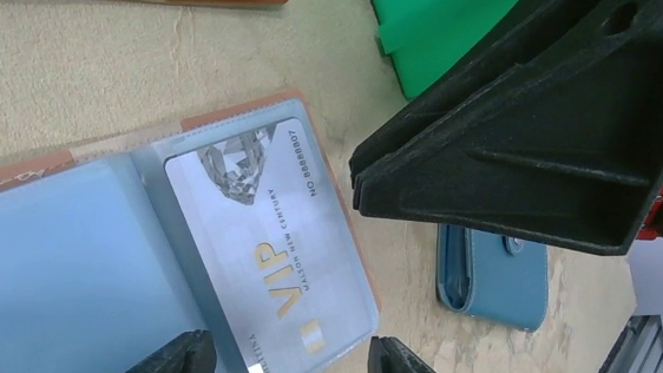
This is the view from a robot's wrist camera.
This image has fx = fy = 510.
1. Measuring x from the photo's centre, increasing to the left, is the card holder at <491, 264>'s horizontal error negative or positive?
negative
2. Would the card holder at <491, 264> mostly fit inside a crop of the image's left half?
no
